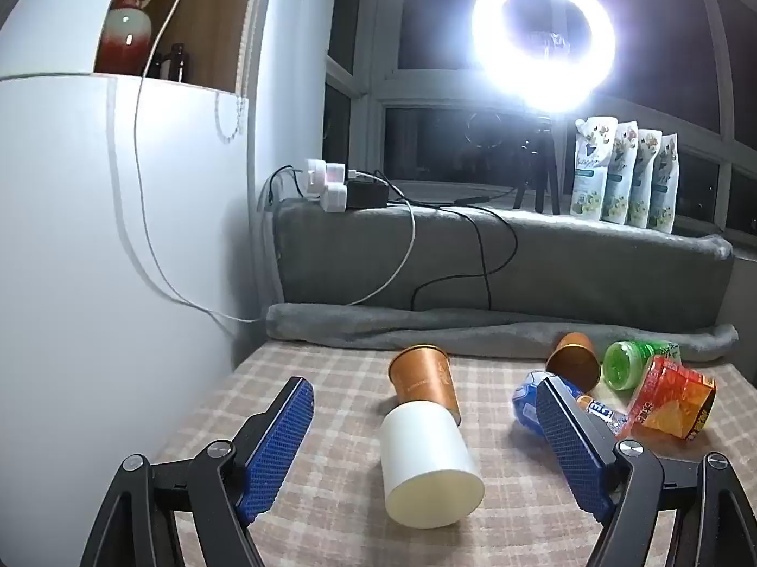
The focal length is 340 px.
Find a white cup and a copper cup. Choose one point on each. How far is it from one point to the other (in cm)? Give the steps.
White cup: at (432, 484), depth ≈ 20.3 cm
Copper cup: at (418, 369), depth ≈ 34.1 cm
Offset across the image ≈ 5.3 cm
Depth offset = 34.1 - 20.3 = 13.8 cm
Total distance = √(offset across the image² + depth offset²) = √(5.3² + 13.8²) = 14.8 cm
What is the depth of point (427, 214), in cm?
47.9
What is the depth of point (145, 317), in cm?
28.6
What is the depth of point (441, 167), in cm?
121.8
